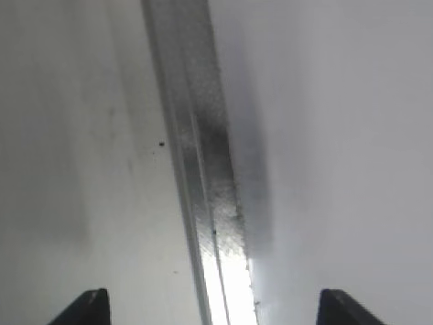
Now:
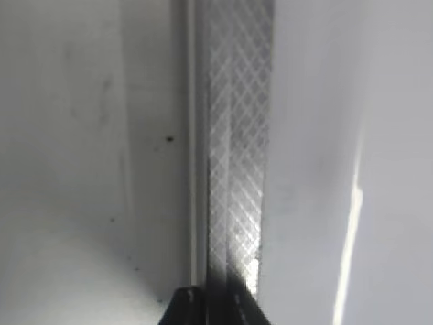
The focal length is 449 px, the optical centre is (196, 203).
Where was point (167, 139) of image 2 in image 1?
[160, 144]
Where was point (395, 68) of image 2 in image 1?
[329, 67]
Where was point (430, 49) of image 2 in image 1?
[358, 48]
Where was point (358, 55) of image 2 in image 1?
[295, 62]
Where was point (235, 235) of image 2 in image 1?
[214, 208]
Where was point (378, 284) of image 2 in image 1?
[360, 249]
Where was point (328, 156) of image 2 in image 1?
[287, 142]
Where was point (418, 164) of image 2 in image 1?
[372, 141]
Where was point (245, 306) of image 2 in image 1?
on the gripper
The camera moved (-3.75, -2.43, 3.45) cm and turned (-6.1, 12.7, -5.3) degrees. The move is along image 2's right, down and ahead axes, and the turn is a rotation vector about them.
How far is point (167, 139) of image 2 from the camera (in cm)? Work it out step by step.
Same point in image 1: (160, 144)
Lens distortion: small
With the camera's turn undone = (160, 144) rotated by (6.1, -12.7, 5.3) degrees = (63, 83)
Shift in x = 63 − 167 = -104 px
Pixels from centre = 63 − 196 = -133 px
Depth = (focal length × move right − pixels from centre × move ahead) / shift = (449 × (-3.75) − (-133) × 3.45) / (-104) = (-1683.75 − (-458.85)) / (-104) = -1224.9 / (-104) = 11.8 cm
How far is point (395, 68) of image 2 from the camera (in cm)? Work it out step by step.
Same point in image 1: (329, 67)
Lens distortion: small
With the camera's turn undone = (329, 67) rotated by (6.1, -12.7, 5.3) degrees = (243, 28)
Shift in x = 243 − 395 = -152 px
Pixels from centre = 243 − 196 = 47 px
Depth = (focal length × move right − pixels from centre × move ahead) / shift = (449 × (-3.75) − 47 × 3.45) / (-152) = (-1683.75 − 162.15) / (-152) = -1845.9 / (-152) = 12.1 cm
